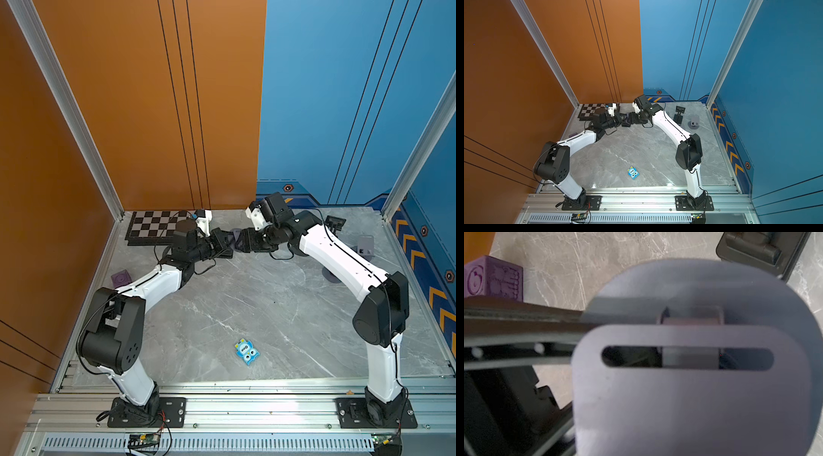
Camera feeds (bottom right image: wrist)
Comparing how far the phone stand at column 686, row 429 and the purple cube at column 493, row 282 are from the camera, the farther is the purple cube.
Between the point at column 571, row 267 and the point at column 686, row 270, the one that lies farther from the camera is the point at column 571, row 267.
As far as I can tell, the point at column 560, row 301 is 17 in from the camera.
